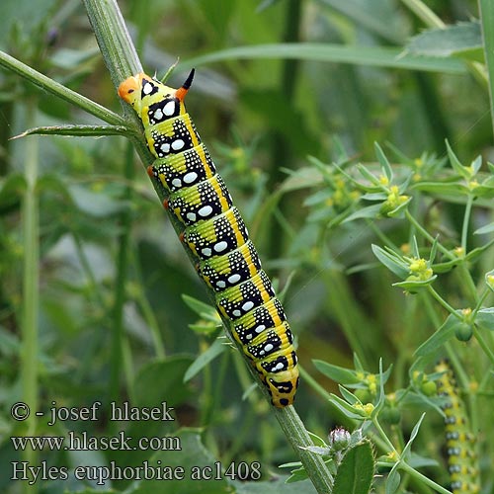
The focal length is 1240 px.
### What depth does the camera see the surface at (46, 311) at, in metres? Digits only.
0.468

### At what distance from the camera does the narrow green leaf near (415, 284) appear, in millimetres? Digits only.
238

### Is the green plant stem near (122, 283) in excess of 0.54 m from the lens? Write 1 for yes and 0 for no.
0

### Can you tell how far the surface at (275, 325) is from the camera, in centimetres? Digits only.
26.3

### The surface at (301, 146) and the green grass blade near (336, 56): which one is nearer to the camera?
green grass blade near (336, 56)

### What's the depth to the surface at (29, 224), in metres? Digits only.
0.359

